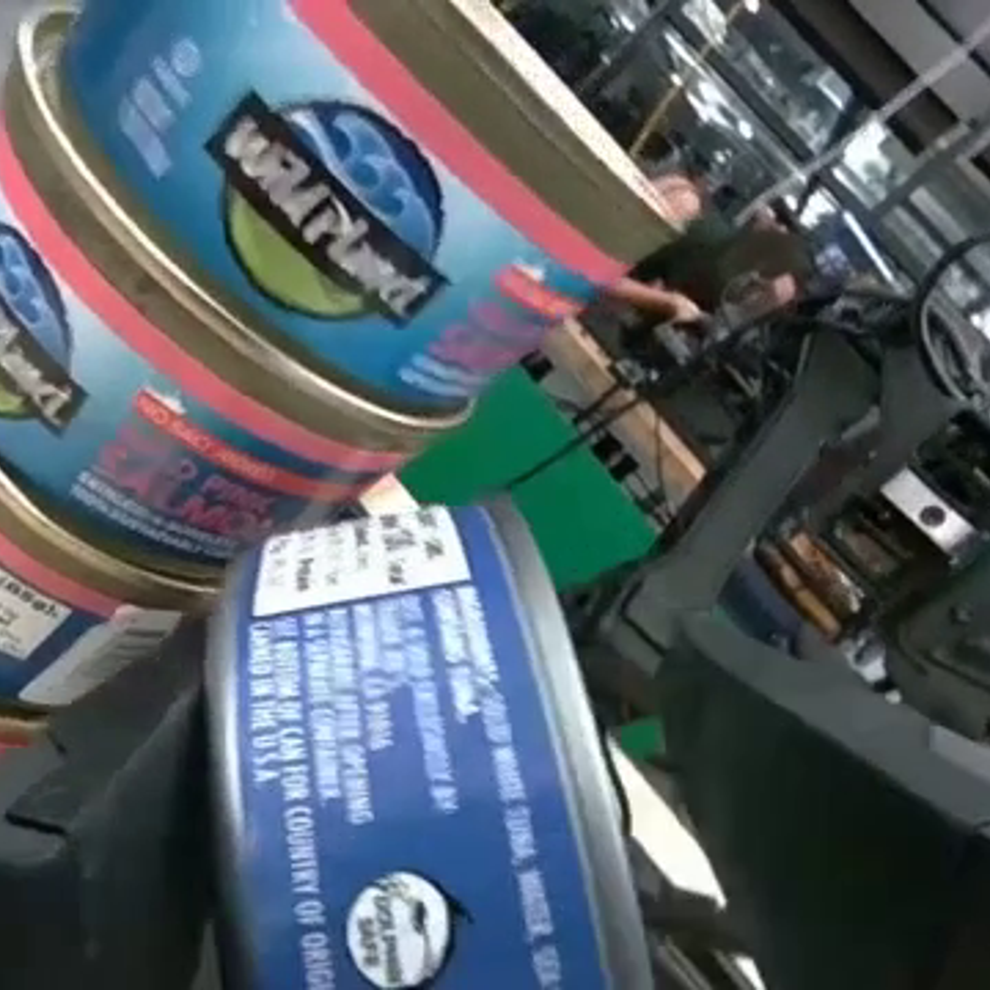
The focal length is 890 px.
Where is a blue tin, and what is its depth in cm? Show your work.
Location: (400, 743)
Opposite edges: (211, 765), (598, 742)
Span in pixels = sqrt((598 - 211)^2 + (765 - 742)^2) = 388 px
Real span: about 3.4 cm
Depth = focal length * real span / span in pixels = 890 * 3.4 / 388 = 7.8 cm
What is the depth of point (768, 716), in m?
0.080
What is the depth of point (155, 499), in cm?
12.3
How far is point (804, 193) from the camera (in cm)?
241.7
